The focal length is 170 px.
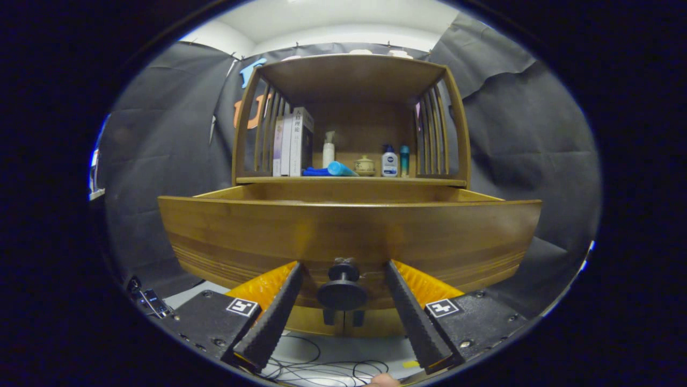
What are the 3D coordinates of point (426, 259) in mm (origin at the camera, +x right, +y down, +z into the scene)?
(73, 69, 140)

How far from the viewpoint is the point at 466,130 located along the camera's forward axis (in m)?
0.308

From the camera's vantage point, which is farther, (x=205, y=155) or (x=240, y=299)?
(x=205, y=155)

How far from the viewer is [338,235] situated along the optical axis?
134 mm

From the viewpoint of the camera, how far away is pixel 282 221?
132 mm

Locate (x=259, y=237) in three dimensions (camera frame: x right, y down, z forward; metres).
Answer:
(-0.079, 0.043, 0.136)

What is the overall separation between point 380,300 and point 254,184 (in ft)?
1.195

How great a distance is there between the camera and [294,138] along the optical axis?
526 millimetres

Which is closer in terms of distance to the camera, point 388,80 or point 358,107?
point 388,80

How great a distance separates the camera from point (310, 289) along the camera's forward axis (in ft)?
0.479

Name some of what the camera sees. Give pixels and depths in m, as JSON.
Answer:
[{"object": "small lidded jar", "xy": [364, 165], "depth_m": 0.600}, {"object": "white spray bottle", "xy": [328, 151], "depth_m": 0.632}, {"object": "countertop stand upright books", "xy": [292, 142], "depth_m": 0.528}, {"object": "white lotion bottle", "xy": [389, 162], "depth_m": 0.628}, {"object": "round dark knob", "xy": [342, 293], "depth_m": 0.101}]

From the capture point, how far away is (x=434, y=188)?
370 millimetres

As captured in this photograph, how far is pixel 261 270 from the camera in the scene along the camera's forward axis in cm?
14.3

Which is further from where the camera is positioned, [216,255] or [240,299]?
[216,255]

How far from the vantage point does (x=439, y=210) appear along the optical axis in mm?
129

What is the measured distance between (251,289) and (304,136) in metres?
0.567

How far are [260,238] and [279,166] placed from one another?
45.9cm

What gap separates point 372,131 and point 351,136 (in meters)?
0.090
